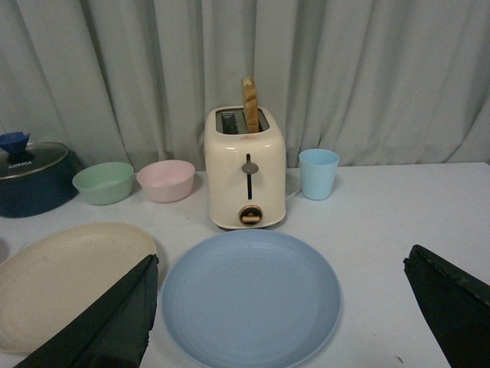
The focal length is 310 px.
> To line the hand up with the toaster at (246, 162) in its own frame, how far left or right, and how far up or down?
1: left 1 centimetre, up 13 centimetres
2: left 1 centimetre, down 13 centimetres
2
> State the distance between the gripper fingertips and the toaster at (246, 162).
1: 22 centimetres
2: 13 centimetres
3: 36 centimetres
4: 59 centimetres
3
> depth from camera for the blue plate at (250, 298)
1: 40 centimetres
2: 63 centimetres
1
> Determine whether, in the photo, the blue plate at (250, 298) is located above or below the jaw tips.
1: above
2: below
2
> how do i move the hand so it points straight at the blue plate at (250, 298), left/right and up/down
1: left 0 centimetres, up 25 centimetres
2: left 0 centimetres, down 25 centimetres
2
